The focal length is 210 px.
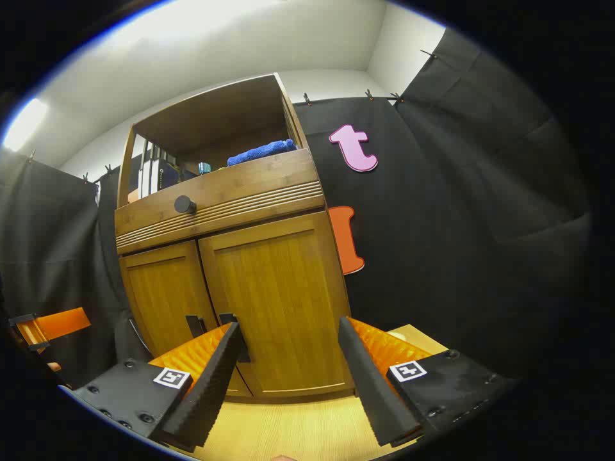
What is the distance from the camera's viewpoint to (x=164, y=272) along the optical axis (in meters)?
0.371

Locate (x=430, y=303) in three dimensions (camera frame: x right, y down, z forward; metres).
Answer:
(0.627, 0.401, 0.828)

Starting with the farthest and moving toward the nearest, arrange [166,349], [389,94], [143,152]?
[389,94]
[143,152]
[166,349]

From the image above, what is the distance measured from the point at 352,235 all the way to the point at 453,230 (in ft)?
1.693

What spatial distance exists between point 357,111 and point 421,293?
1.113 meters

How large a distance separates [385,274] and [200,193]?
82.2 cm

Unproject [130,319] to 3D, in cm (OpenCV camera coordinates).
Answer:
(-87.0, 50.9, 64.1)

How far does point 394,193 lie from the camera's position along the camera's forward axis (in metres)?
0.886

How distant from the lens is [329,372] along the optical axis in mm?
365

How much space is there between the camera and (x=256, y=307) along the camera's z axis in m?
0.373

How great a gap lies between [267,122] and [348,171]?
0.434 meters

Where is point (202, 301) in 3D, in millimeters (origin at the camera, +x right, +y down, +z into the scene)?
(-225, 176, 378)

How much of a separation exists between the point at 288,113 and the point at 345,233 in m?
0.590

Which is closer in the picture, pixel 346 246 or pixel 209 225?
pixel 209 225

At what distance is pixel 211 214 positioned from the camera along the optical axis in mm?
388

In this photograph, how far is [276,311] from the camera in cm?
37.3

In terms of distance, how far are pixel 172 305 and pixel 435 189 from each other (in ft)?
3.747

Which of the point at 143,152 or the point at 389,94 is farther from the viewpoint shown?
the point at 389,94

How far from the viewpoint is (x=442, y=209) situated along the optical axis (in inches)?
33.10

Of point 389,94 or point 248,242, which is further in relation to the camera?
point 389,94

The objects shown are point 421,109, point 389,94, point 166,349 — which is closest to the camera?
point 166,349

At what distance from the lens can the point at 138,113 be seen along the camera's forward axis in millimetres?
1032

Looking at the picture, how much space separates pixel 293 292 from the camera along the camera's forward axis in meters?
0.377
